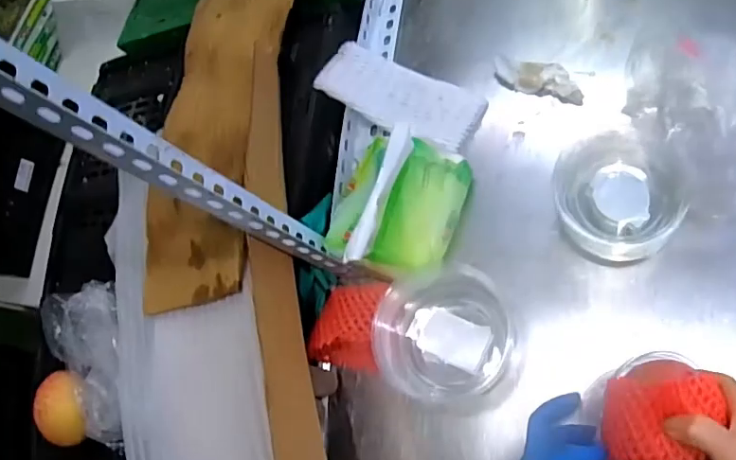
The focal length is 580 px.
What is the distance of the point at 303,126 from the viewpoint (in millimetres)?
615

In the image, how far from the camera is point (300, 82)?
627 millimetres

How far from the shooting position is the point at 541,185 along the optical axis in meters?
0.568

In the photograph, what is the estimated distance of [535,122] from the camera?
59.4cm

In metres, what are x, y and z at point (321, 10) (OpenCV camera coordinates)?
(-0.067, -0.257, 0.650)

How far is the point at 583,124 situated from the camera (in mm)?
581

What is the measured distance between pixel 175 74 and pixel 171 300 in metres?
0.322

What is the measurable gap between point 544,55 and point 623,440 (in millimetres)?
440

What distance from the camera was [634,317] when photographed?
0.497 meters

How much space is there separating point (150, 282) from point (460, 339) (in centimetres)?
32.7

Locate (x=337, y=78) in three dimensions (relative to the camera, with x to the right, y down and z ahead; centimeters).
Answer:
(-3.9, -16.1, 60.9)

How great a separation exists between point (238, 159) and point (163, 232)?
11.3 cm

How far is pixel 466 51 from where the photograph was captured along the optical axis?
64.5cm

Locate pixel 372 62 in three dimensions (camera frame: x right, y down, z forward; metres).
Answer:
(-0.004, -0.182, 0.619)

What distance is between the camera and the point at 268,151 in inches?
22.30

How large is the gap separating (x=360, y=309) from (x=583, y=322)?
20.8 cm

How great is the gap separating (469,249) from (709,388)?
11.12 inches

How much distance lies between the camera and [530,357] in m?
0.517
